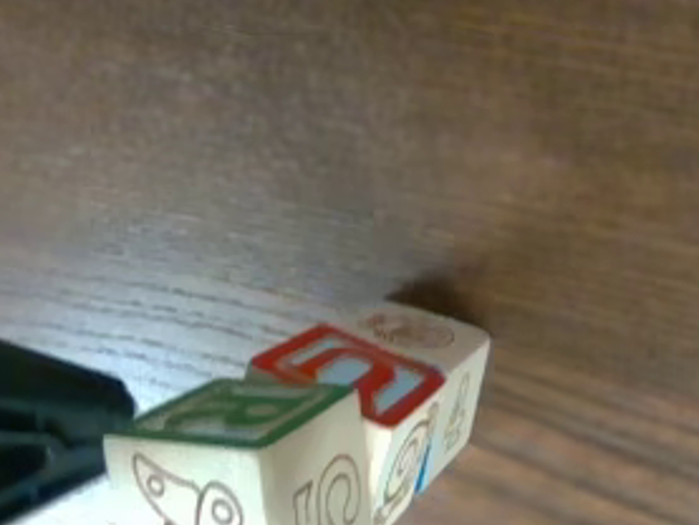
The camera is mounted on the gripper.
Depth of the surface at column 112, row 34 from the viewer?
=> That's 22.3 cm.
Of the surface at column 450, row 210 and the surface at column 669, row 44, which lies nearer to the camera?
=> I'd say the surface at column 669, row 44.
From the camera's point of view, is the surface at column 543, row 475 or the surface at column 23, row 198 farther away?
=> It's the surface at column 23, row 198.
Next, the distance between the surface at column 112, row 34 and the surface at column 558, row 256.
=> My estimate is 13.0 cm.
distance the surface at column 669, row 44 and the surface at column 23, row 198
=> Roughly 18.3 cm.
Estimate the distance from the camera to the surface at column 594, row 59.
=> I'd estimate 16.8 cm.
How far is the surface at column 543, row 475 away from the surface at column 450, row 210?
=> Somewhere around 6.6 cm.
